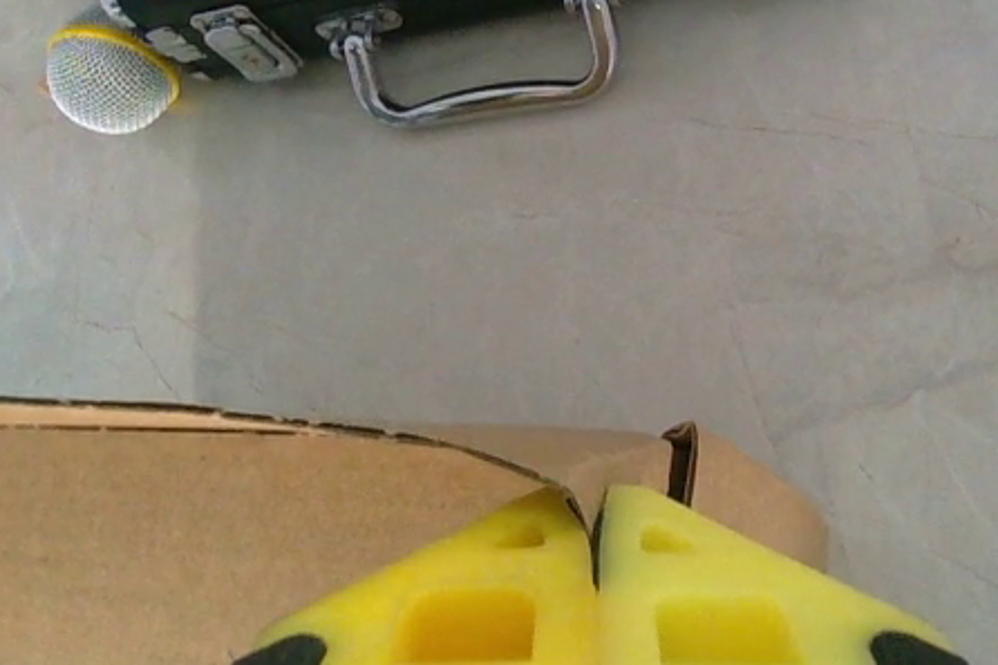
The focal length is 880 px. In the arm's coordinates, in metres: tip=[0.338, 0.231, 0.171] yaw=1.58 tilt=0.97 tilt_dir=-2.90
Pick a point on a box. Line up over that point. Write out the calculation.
Box: pixel (146, 522)
Going straight down, the gripper lands at: (797, 612)
Offset right in the picture ≈ -0.063 m
Offset up in the picture ≈ 0.006 m
Picture right, in the arm's axes = (cos(yaw), sin(yaw)) = (cos(1.58), sin(1.58)) = (-0.009, 1.000)
Picture up, in the arm's axes = (-sin(yaw), cos(yaw)) = (-1.000, -0.009)
Move = offset right × picture right + offset up × picture up = -0.063 × (-0.009, 1.000) + 0.006 × (-1.000, -0.009) = (-0.005, -0.063) m
New position = tip + move = (0.338, 0.231) + (-0.005, -0.063) = (0.333, 0.168) m
Length of the move = √((-0.005)² + (-0.063)²) = 0.063 m
Lined up already (within 0.02 m)? 0.063 ≥ 0.02, so no
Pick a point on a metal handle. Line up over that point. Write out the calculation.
Metal handle: pixel (482, 97)
Going straight down, the gripper lands at: (797, 612)
Offset right in the picture ≈ -0.091 m
Offset up in the picture ≈ 0.173 m
Picture right, in the arm's axes = (cos(yaw), sin(yaw)) = (cos(1.58), sin(1.58)) = (-0.009, 1.000)
Picture up, in the arm's axes = (-sin(yaw), cos(yaw)) = (-1.000, -0.009)
Move = offset right × picture right + offset up × picture up = -0.091 × (-0.009, 1.000) + 0.173 × (-1.000, -0.009) = (-0.172, -0.093) m
New position = tip + move = (0.338, 0.231) + (-0.172, -0.093) = (0.166, 0.138) m
Length of the move = √((-0.172)² + (-0.093)²) = 0.196 m
Lined up already (within 0.02 m)? 0.196 ≥ 0.02, so no
